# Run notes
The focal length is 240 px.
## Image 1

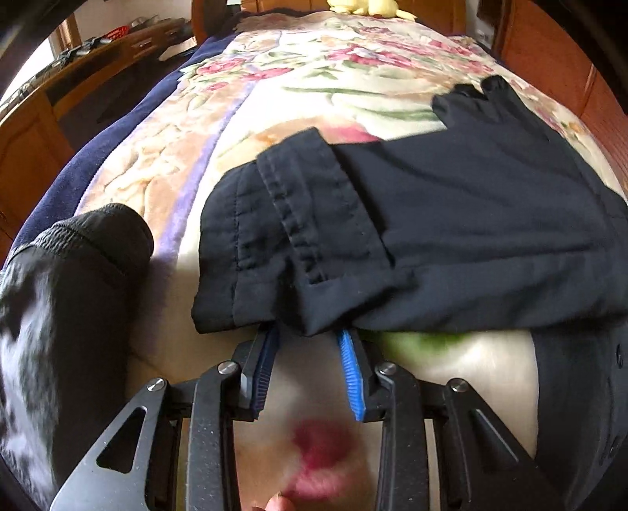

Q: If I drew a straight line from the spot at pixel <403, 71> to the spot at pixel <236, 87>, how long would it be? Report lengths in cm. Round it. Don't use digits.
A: Twenty-seven centimetres.
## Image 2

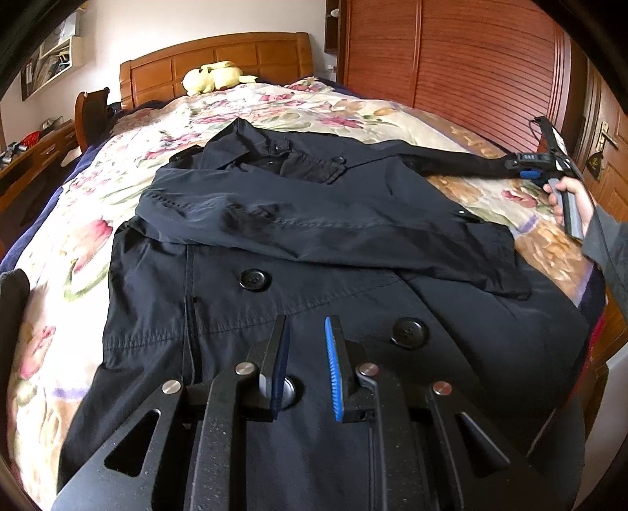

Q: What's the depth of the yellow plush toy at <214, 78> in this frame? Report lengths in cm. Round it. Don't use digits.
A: One hundred three centimetres.
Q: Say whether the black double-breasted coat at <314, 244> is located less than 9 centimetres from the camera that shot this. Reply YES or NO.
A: NO.
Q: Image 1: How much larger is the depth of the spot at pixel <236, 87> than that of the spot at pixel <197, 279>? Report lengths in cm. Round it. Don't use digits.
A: Fourteen centimetres.
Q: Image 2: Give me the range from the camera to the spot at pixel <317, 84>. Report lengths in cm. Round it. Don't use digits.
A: One hundred nineteen centimetres.
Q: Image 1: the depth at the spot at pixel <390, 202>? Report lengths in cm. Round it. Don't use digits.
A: Eleven centimetres.
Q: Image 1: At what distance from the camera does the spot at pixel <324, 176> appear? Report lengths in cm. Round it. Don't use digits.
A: Eleven centimetres.
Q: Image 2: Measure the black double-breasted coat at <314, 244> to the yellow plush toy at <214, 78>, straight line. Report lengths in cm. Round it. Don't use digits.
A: One hundred forty-six centimetres.
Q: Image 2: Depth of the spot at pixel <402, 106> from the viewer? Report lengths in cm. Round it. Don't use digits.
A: Sixty-six centimetres.
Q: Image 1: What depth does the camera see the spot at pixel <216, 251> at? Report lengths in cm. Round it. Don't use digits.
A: Eleven centimetres.
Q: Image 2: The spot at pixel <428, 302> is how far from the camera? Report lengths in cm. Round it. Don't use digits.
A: Seventeen centimetres.
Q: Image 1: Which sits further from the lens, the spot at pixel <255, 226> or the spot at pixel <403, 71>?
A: The spot at pixel <403, 71>.
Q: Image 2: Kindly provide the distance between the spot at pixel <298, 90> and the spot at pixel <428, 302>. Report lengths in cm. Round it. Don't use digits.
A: One hundred forty-eight centimetres.
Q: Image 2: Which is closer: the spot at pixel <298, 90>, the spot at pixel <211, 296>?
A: The spot at pixel <211, 296>.
